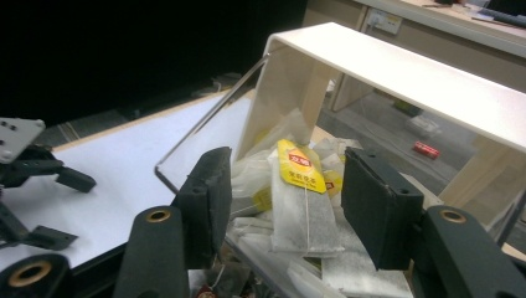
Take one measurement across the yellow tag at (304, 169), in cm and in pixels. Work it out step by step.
Actual span ~ 2.8 cm
Edges: (278, 156), (323, 179)
Apparent span = sqrt((323 - 278)**2 + (179 - 156)**2) = 51 px
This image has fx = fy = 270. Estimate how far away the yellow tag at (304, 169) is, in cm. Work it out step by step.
Distance = focal length * actual span / apparent span = 270 * 2.8 / 51 = 14.8 cm
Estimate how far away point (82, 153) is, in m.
0.40
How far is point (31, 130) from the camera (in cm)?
25.5
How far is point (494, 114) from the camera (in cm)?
11.4
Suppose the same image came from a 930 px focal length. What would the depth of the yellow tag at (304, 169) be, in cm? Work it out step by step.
Distance = focal length * actual span / apparent span = 930 * 2.8 / 51 = 51.1 cm
